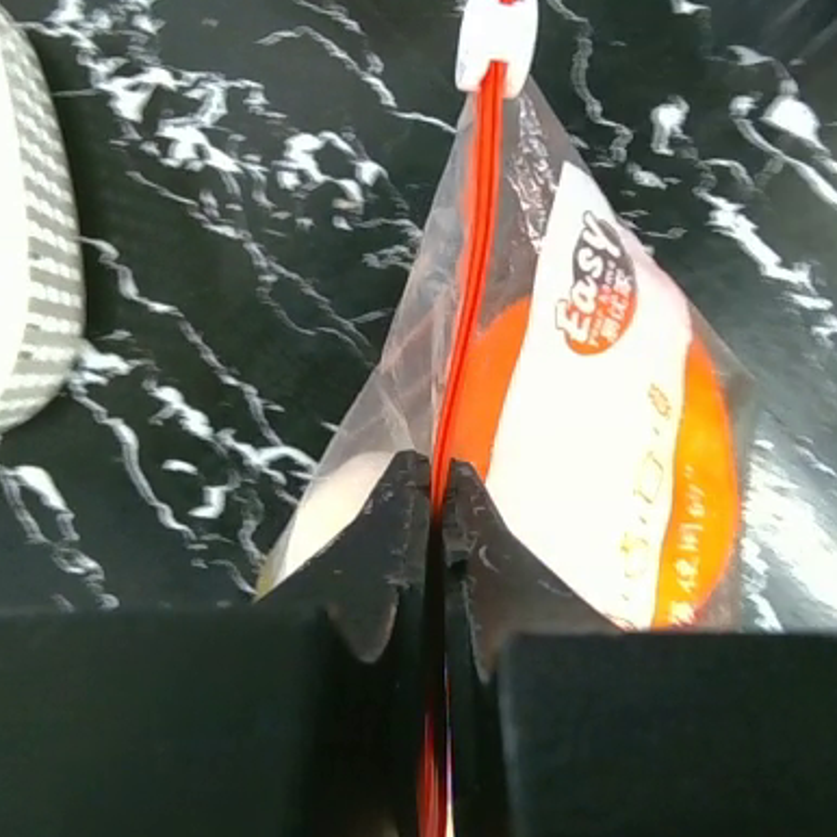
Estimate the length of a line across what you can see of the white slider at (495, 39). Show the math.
Actual size ≈ 1.1 cm
Edge pixels: (461, 34), (534, 45)
Size in pixels = √((534 − 461)² + (45 − 34)²) = 74 px
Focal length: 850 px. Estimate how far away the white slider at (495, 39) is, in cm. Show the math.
Depth = focal length × actual size ÷ size in pixels = 850 × 1.1 ÷ 74 = 12.6 cm
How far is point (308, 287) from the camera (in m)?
0.354
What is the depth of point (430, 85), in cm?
35.2
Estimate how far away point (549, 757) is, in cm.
3.1
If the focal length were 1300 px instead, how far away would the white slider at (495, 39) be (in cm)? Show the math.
Depth = focal length × actual size ÷ size in pixels = 1300 × 1.1 ÷ 74 = 19.3 cm
